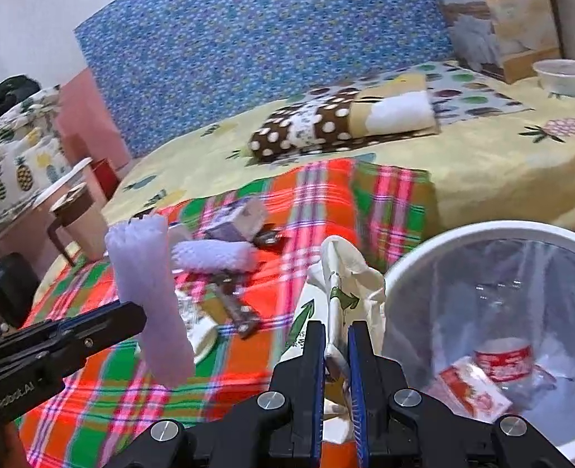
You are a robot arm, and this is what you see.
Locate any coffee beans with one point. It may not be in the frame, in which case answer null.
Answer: null
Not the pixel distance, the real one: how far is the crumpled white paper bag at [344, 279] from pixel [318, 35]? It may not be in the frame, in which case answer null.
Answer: 142.5 cm.
